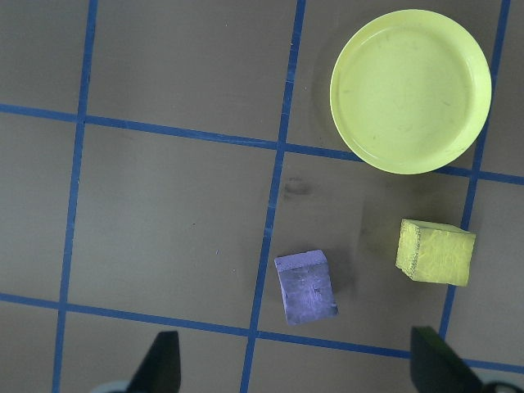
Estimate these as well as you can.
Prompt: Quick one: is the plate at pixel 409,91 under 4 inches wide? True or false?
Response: false

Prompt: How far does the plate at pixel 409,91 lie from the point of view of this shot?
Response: The depth is 44.7 centimetres.

